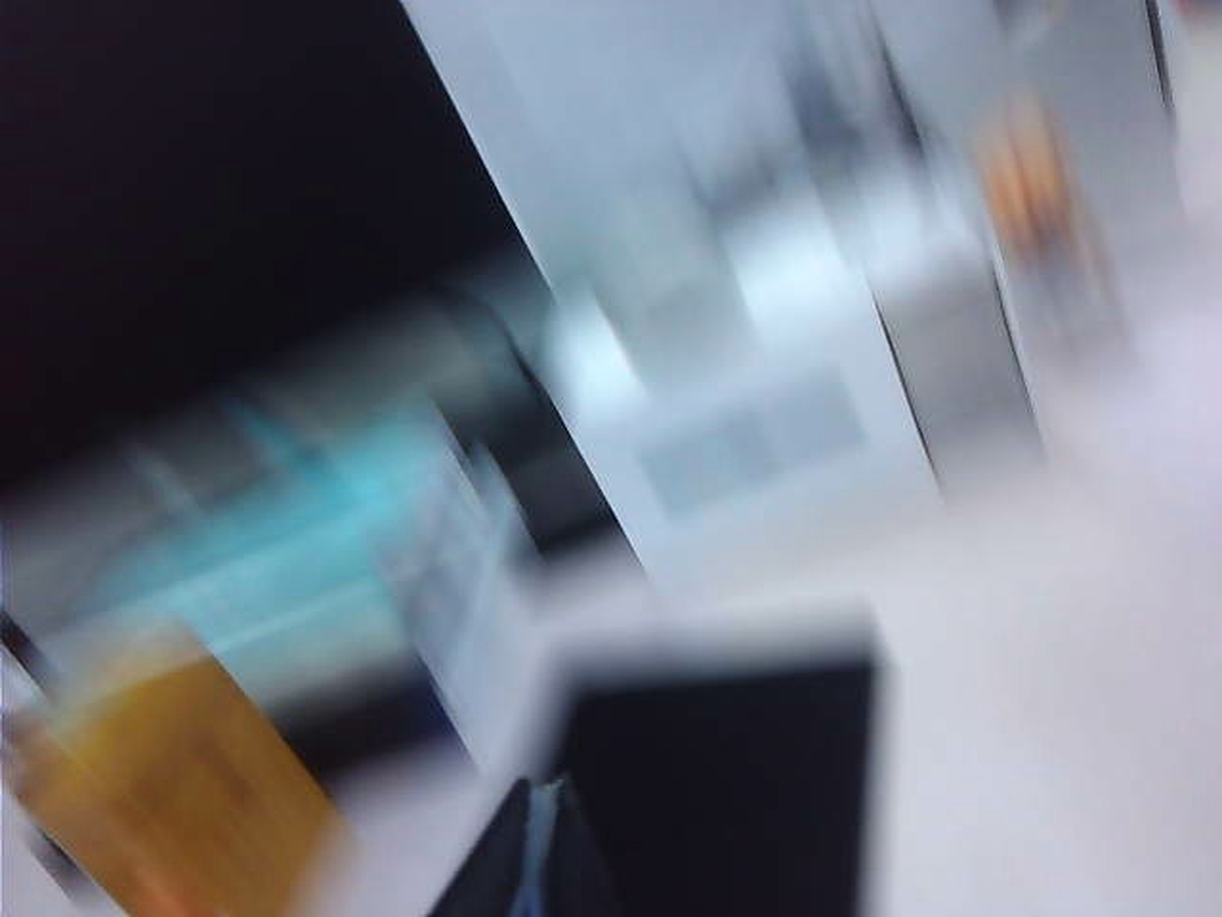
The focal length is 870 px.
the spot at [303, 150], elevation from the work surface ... 12.0 in.
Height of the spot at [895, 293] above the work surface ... 4.8 in.
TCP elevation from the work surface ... 9.1 in.
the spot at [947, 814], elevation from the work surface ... 0.0 in.
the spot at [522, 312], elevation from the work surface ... 7.3 in.
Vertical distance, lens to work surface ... 11.7 in.
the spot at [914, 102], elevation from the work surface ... 6.4 in.
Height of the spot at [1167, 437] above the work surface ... 0.0 in.
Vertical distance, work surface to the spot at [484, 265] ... 8.6 in.
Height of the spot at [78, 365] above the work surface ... 10.4 in.
